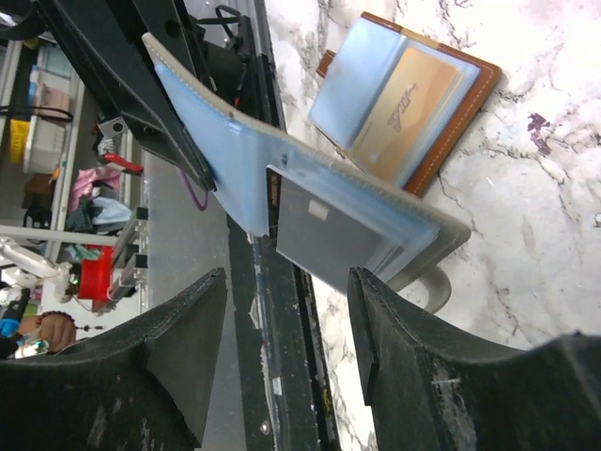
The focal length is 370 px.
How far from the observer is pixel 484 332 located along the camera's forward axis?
0.672ft

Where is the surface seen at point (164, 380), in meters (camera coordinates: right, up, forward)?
(-0.031, -0.034, 0.082)

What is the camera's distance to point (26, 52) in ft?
7.316

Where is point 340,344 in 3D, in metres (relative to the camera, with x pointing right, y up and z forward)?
(0.030, -0.093, 0.296)

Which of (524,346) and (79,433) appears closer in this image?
(79,433)

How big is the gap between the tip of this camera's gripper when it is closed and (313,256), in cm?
4.6

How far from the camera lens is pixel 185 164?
19.6cm

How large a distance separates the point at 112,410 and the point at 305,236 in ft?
0.415

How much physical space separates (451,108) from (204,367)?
0.205 meters

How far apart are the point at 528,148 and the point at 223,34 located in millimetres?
511

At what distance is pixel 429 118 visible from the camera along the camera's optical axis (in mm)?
237

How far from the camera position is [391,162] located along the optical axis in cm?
25.9

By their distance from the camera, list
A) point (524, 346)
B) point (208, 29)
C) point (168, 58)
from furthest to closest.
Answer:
1. point (208, 29)
2. point (524, 346)
3. point (168, 58)

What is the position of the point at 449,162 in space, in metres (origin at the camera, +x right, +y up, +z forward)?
(0.094, 0.042, 0.235)

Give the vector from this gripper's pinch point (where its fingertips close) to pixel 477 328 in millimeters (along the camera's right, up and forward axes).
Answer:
(105, -38, 59)

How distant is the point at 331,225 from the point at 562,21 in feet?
0.548

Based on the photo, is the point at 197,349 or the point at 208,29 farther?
the point at 208,29

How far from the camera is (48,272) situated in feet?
3.219

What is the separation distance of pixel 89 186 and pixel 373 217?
227.3 centimetres

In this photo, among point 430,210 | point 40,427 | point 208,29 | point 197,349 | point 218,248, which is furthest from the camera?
point 208,29

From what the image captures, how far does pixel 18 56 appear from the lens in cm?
217.3

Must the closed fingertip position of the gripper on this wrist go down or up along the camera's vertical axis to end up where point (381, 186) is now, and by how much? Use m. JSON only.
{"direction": "up", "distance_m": 0.034}

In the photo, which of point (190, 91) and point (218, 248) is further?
point (218, 248)

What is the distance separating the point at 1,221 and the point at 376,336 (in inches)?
99.37

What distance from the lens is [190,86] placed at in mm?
147

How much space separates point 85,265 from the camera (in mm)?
994

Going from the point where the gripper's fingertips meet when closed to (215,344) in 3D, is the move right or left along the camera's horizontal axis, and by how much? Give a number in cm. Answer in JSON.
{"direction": "left", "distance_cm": 2.4}
